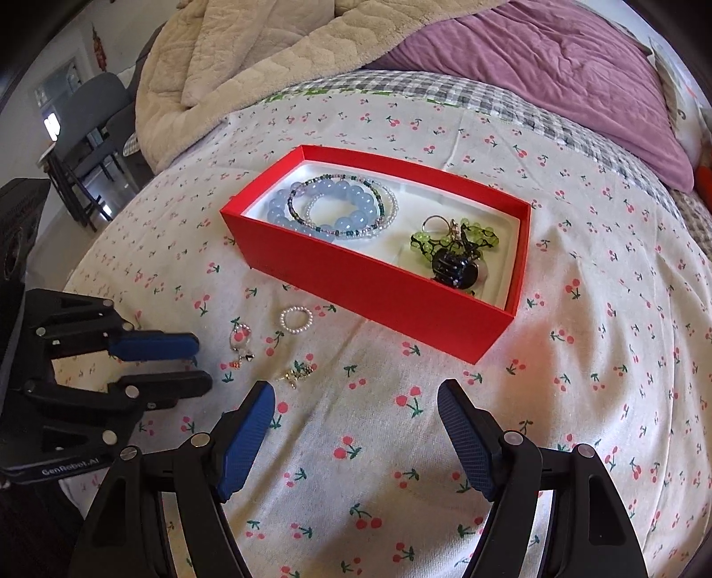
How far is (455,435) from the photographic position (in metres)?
0.09

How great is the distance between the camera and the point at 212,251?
0.20 metres

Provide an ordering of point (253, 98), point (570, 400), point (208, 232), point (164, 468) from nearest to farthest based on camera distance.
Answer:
1. point (164, 468)
2. point (570, 400)
3. point (208, 232)
4. point (253, 98)

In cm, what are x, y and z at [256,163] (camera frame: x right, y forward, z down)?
(-11.4, 26.5, -17.1)

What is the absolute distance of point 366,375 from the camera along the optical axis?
14.8 cm

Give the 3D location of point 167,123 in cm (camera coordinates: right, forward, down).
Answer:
(-46.7, 42.8, -46.6)

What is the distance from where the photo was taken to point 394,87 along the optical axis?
0.971 ft

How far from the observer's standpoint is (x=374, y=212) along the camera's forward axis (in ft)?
0.53

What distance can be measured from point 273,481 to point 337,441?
0.04 metres

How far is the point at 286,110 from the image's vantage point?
0.33 meters

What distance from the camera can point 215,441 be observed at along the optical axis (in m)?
0.07

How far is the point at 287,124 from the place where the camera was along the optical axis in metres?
0.33

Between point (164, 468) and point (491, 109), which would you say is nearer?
point (164, 468)

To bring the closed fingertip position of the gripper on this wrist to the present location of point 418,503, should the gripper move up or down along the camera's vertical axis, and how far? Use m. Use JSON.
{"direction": "down", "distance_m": 0.060}

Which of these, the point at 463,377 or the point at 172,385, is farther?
the point at 463,377

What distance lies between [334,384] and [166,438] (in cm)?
12.0

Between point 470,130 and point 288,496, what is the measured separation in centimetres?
37.6

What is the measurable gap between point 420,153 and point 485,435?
286 mm

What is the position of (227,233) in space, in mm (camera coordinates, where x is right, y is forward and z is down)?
(-111, 209, -68)

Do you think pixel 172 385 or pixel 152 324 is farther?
pixel 152 324

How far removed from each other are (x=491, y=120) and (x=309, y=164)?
23.2 centimetres

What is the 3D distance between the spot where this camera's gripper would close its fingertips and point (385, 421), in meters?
0.03

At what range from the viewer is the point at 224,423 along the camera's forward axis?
0.261ft

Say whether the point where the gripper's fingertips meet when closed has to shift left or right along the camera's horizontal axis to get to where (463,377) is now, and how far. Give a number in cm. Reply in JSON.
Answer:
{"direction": "right", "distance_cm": 5.9}

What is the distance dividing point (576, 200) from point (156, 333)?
15.75 inches

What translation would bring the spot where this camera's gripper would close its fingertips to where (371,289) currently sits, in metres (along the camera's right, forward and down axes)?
(0.006, 0.010, -0.048)

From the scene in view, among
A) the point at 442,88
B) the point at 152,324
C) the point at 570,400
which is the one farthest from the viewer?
the point at 442,88
